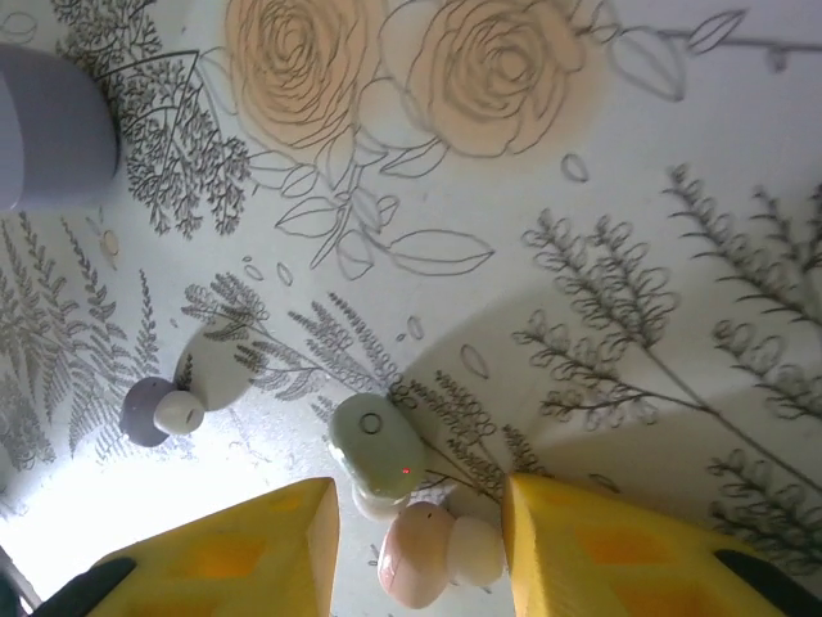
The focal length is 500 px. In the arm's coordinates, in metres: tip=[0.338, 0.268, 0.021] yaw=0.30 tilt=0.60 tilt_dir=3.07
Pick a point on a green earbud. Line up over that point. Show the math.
Green earbud: pixel (375, 446)
Spot straight below the gripper: (435, 485)
Error right in the image ≈ -0.009 m
Error up in the image ≈ 0.009 m
Image right, in the arm's axes = (cos(yaw), sin(yaw)) = (cos(0.30), sin(0.30)) = (0.955, 0.296)
Image up, in the arm's axes = (-sin(yaw), cos(yaw)) = (-0.296, 0.955)
Move = error right · image right + error up · image up = -0.009 · (0.955, 0.296) + 0.009 · (-0.296, 0.955) = (-0.011, 0.006) m
Goal = tip + move = (0.338, 0.268) + (-0.011, 0.006) = (0.327, 0.274) m
Distance to move = √((-0.011)² + 0.006²) = 0.013 m
Lined up already (within 0.02 m)? 0.013 < 0.02, so yes
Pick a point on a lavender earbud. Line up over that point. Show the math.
Lavender earbud: pixel (162, 411)
Spot straight below the gripper: (435, 485)
Error right in the image ≈ -0.080 m
Error up in the image ≈ 0.000 m
Image right, in the arm's axes = (cos(yaw), sin(yaw)) = (cos(0.30), sin(0.30)) = (0.955, 0.296)
Image up, in the arm's axes = (-sin(yaw), cos(yaw)) = (-0.296, 0.955)
Move = error right · image right + error up · image up = -0.080 · (0.955, 0.296) + 0.000 · (-0.296, 0.955) = (-0.076, -0.024) m
Goal = tip + move = (0.338, 0.268) + (-0.076, -0.024) = (0.262, 0.244) m
Distance to move = √((-0.076)² + (-0.024)²) = 0.080 m
Lined up already (within 0.02 m)? 0.080 ≥ 0.02, so no
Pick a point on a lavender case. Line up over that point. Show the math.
Lavender case: pixel (45, 122)
Spot straight below the gripper: (435, 485)
Error right in the image ≈ -0.093 m
Error up in the image ≈ 0.073 m
Image right, in the arm's axes = (cos(yaw), sin(yaw)) = (cos(0.30), sin(0.30)) = (0.955, 0.296)
Image up, in the arm's axes = (-sin(yaw), cos(yaw)) = (-0.296, 0.955)
Move = error right · image right + error up · image up = -0.093 · (0.955, 0.296) + 0.073 · (-0.296, 0.955) = (-0.110, 0.042) m
Goal = tip + move = (0.338, 0.268) + (-0.110, 0.042) = (0.228, 0.310) m
Distance to move = √((-0.110)² + 0.042²) = 0.118 m
Lined up already (within 0.02 m)? 0.118 ≥ 0.02, so no
